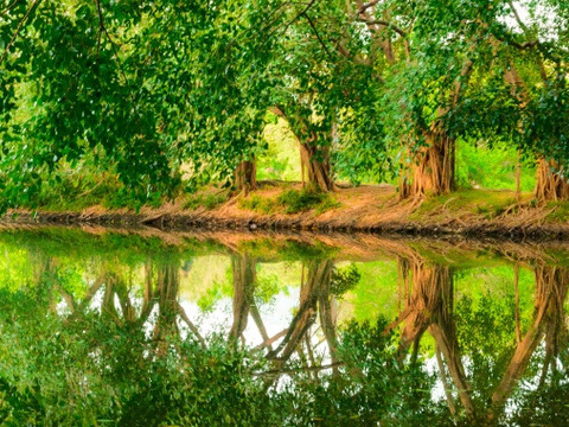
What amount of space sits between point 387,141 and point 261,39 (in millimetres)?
5120

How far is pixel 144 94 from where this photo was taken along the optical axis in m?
8.49

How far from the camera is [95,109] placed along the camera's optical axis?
7.78 metres

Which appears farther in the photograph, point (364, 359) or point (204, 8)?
point (204, 8)

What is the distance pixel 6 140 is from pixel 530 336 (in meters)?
4.22

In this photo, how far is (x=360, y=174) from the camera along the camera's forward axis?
17778mm

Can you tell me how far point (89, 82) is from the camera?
761cm

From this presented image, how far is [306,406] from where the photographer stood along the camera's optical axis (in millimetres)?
5883

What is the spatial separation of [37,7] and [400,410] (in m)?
3.92

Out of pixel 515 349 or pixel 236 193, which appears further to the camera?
pixel 236 193

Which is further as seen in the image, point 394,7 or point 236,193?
point 236,193

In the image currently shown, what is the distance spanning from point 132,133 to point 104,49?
0.65m

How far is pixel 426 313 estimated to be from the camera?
9919mm

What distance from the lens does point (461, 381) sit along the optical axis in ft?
21.3

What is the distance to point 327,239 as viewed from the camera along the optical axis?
909 inches

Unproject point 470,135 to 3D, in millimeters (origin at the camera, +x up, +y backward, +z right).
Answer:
(1142, -16321, 2727)

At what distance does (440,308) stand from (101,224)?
75.5 feet

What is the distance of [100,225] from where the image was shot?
31.5 m

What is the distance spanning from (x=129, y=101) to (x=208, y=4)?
8.20ft

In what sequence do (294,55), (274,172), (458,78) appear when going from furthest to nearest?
(274,172) → (458,78) → (294,55)

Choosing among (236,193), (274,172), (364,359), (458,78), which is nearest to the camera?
(364,359)

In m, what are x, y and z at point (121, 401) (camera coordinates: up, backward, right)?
(-1.04, -6.17, -0.91)

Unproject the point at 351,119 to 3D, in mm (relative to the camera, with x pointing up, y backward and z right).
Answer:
(1071, -12623, 761)
